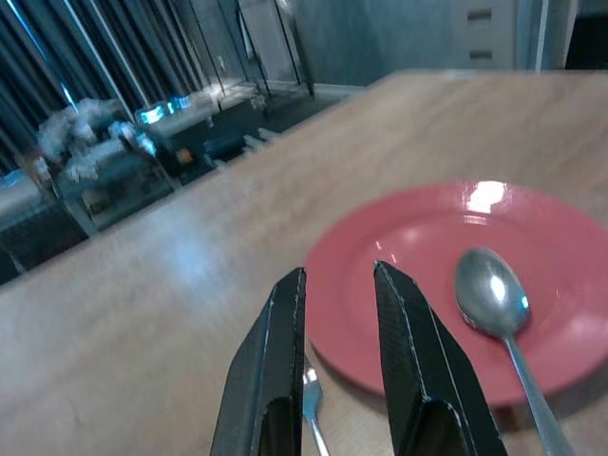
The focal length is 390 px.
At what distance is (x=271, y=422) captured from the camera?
65 millimetres

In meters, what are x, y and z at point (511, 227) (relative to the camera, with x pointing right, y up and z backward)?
(0.154, 0.000, -0.289)

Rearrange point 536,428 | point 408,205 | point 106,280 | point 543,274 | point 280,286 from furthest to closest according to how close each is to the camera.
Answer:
point 106,280, point 408,205, point 543,274, point 536,428, point 280,286

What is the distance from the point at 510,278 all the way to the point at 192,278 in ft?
0.916

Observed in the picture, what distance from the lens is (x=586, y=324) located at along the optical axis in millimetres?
206

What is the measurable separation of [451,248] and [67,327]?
14.39 inches

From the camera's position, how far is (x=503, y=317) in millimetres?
218

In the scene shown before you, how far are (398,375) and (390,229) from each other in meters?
0.264

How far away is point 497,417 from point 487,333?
4.6 centimetres

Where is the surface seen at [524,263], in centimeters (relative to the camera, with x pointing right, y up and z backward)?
(14.7, -2.5, -25.9)

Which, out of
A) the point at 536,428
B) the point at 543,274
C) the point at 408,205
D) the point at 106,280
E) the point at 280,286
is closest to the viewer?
the point at 280,286

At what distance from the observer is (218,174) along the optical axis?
586 millimetres

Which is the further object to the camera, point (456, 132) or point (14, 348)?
point (456, 132)

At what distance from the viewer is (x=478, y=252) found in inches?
10.26

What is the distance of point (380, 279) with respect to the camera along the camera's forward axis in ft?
0.336

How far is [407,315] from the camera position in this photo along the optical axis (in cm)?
8.2

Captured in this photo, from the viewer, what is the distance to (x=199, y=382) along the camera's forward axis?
0.890 ft

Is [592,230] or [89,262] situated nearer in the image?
[592,230]

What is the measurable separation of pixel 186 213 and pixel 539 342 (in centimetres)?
42.1

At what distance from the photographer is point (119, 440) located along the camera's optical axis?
25.1 centimetres

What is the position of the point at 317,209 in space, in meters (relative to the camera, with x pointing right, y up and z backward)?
(0.011, 0.019, -0.419)

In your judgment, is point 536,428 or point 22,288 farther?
point 22,288

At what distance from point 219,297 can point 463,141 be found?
0.327 m
